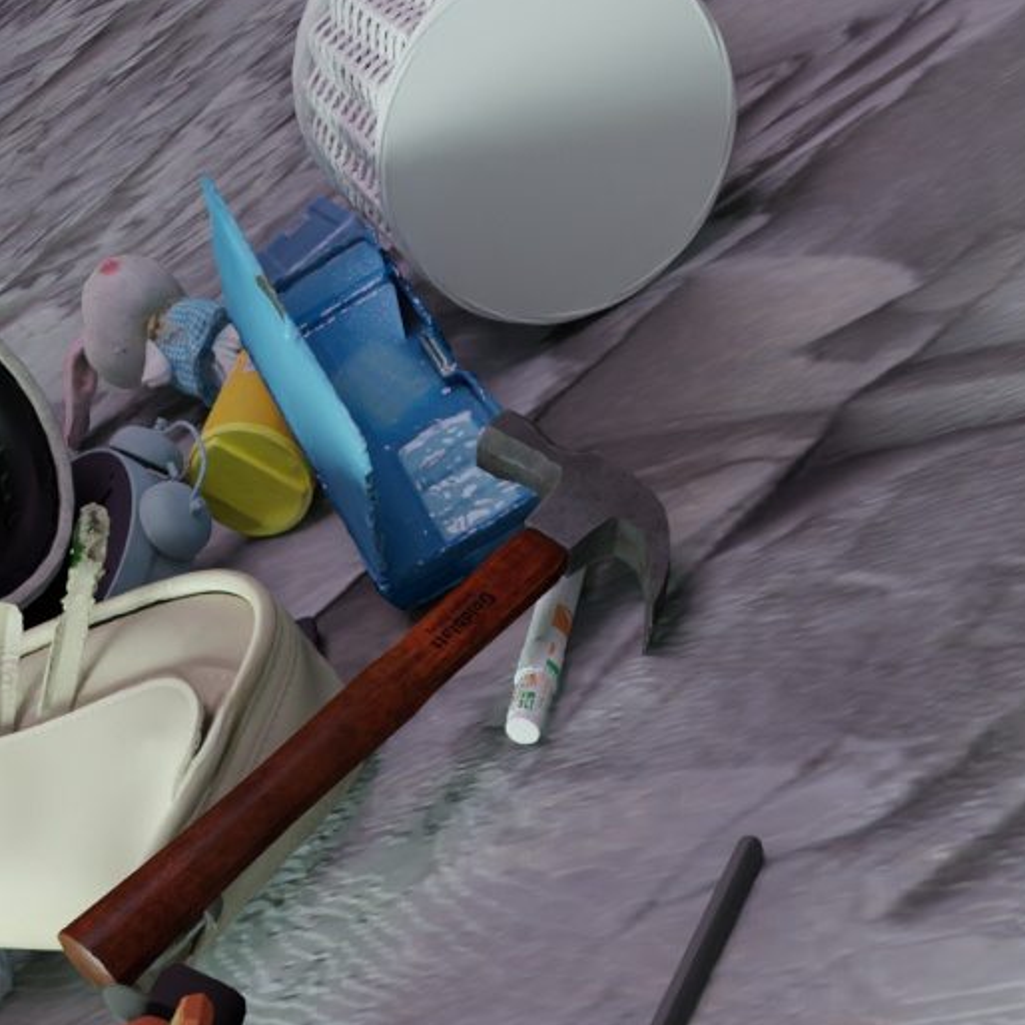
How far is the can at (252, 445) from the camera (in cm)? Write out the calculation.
Edges: (224, 381), (302, 522)
Physical size across the line of sight: about 8.5 cm
Apparent size = sqrt((302 - 224)^2 + (522 - 381)^2) = 161 px
Focal length: about 1830 px
Distance from the camera = focal length * physical size / apparent size = 1830 * 8.5 / 161 = 96.6 cm
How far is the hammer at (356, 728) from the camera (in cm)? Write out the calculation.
Edges: (580, 450), (121, 991)
Physical size across the line of sight: about 26.6 cm
Apparent size = sqrt((580 - 121)^2 + (991 - 450)^2) = 709 px
Distance from the camera = focal length * physical size / apparent size = 1830 * 26.6 / 709 = 68.7 cm
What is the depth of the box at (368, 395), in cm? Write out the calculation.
Edges: (209, 178), (440, 598)
Physical size across the line of sight: about 22.3 cm
Apparent size = sqrt((440 - 209)^2 + (598 - 178)^2) = 479 px
Distance from the camera = focal length * physical size / apparent size = 1830 * 22.3 / 479 = 85.2 cm
